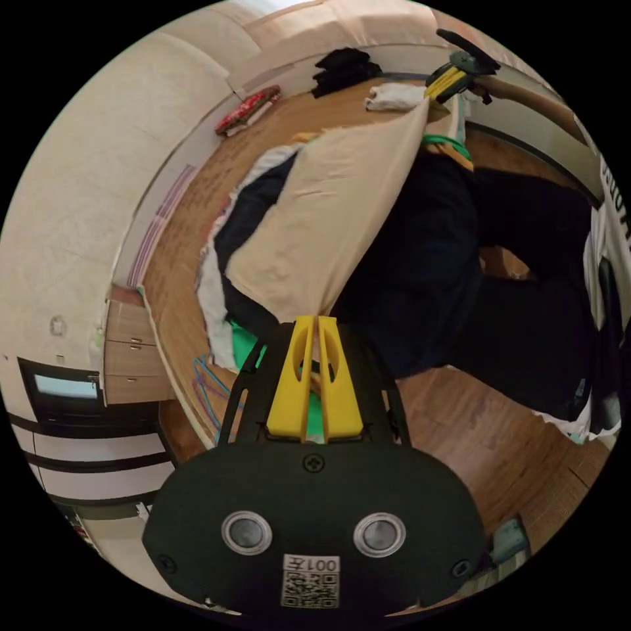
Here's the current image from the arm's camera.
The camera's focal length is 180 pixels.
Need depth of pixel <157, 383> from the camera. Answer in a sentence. From where the picture was taken, pixel <157, 383> is about 130 cm away.
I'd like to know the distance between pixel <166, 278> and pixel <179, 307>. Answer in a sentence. Going straight from pixel <166, 278> to pixel <179, 307> covers 37 cm.
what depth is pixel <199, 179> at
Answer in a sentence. From the lens, pixel <199, 179> is about 99 cm away.
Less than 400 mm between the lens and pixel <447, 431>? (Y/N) N.
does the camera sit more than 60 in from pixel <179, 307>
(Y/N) N.
